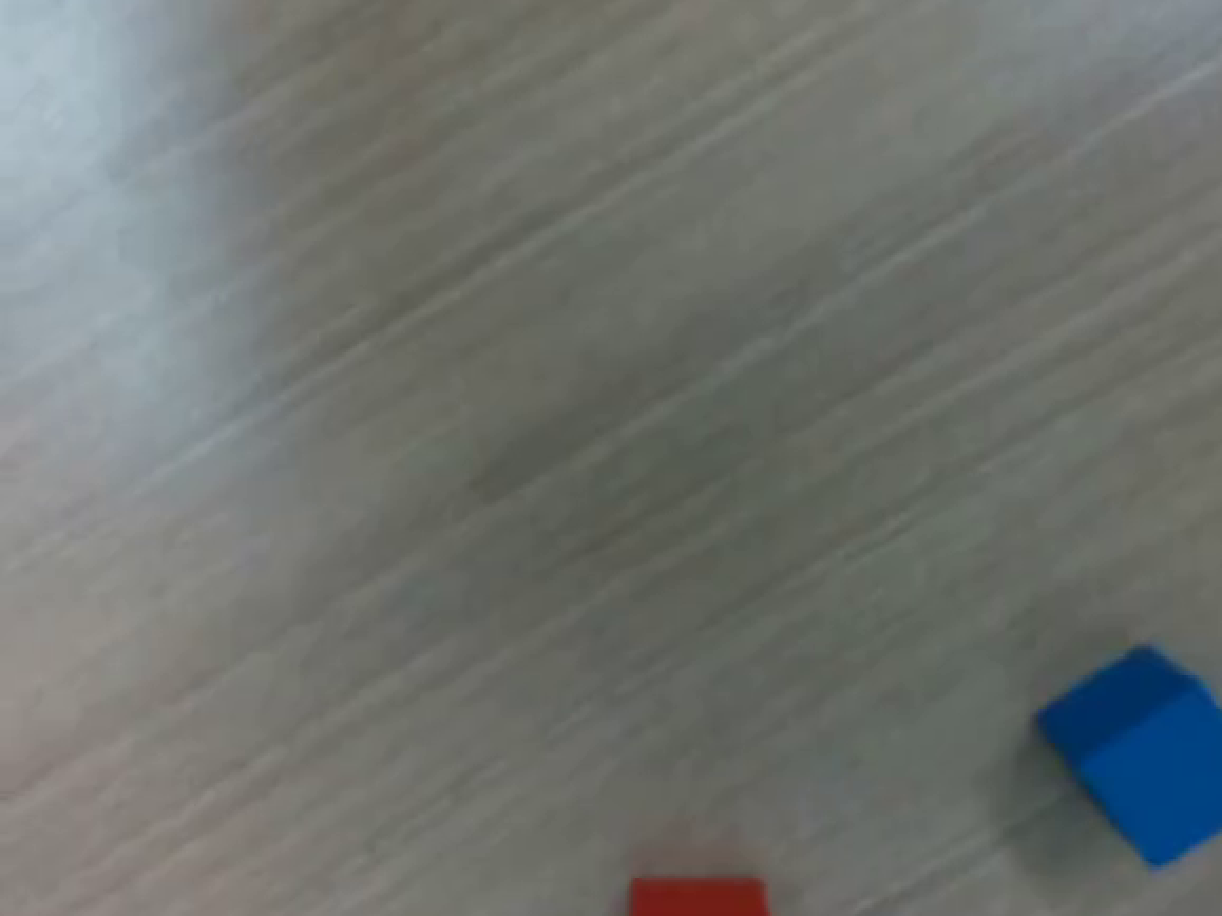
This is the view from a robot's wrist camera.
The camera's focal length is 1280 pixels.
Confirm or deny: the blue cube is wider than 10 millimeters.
yes
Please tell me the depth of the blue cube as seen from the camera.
~221 millimeters
